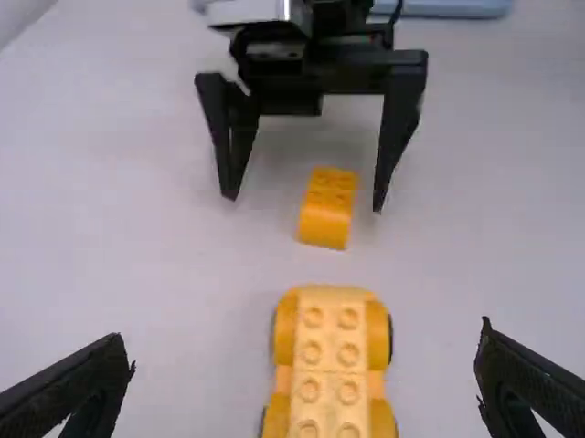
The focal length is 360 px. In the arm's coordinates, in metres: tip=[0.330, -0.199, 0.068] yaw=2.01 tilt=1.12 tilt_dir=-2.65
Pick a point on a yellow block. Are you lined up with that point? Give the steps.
Yellow block: at (325, 210)
Where the gripper would land if lowered vertically: (319, 403)
Error right in the picture ~ 0.008 m
Error up in the picture ~ 0.113 m
Picture right, in the arm's axes = (cos(yaw), sin(yaw)) = (cos(2.01), sin(2.01)) = (-0.425, 0.905)
Picture up, in the arm's axes = (-sin(yaw), cos(yaw)) = (-0.905, -0.425)
Move = error right * picture right + error up * picture up = 0.008 * (-0.425, 0.905) + 0.113 * (-0.905, -0.425) = (-0.106, -0.041) m
New position = tip + move = (0.330, -0.199) + (-0.106, -0.041) = (0.224, -0.240) m
Length of the move = sqrt((-0.106)**2 + (-0.041)**2) = 0.114 m
Lined up (within 0.02 m)? 0.114 >= 0.02, so no
